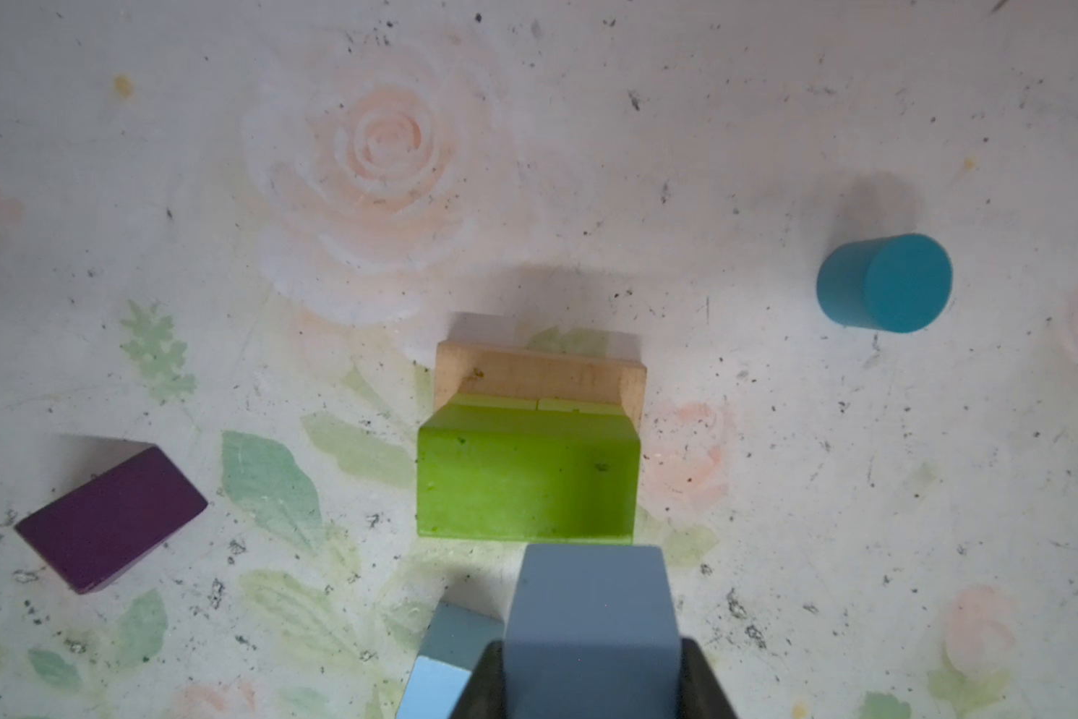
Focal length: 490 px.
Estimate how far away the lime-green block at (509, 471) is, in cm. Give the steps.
True span ~ 5.9 cm
Edges: (417, 466), (637, 479)
Span in the image = sqrt((637 - 417)**2 + (479 - 466)**2) = 220 px
Distance = focal length * true span / span in the image = 490 * 5.9 / 220 = 13.1 cm
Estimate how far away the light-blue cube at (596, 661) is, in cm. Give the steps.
True span ~ 3.0 cm
Edges: (504, 660), (679, 663)
Span in the image = sqrt((679 - 504)**2 + (663 - 660)**2) = 175 px
Distance = focal length * true span / span in the image = 490 * 3.0 / 175 = 8.4 cm
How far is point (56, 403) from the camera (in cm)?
18.0
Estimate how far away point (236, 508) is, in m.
0.191
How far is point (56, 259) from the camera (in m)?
0.171
